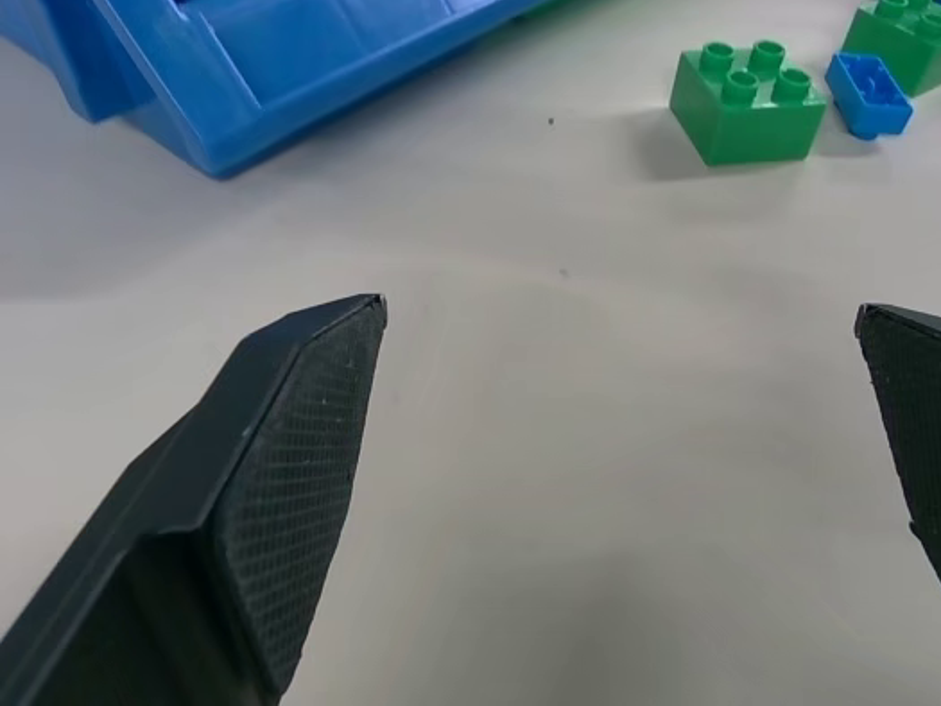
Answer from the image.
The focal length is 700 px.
1. I need the width of the green block located at 746,106. (Unit: centimetres)
4.4
